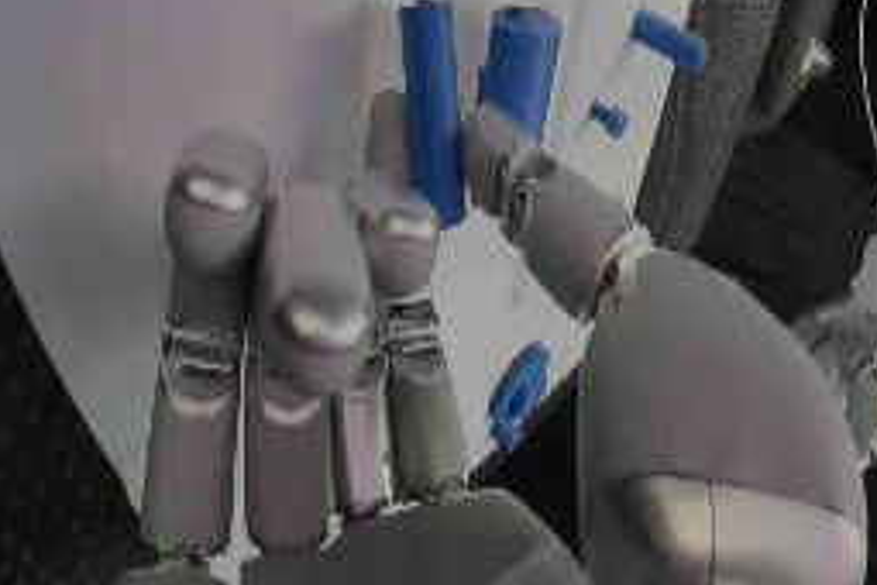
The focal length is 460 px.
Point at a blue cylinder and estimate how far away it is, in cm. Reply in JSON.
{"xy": [517, 73], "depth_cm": 14.7}
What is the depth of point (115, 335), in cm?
10.9
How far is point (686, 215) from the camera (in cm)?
56.7
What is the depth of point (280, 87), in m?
0.121
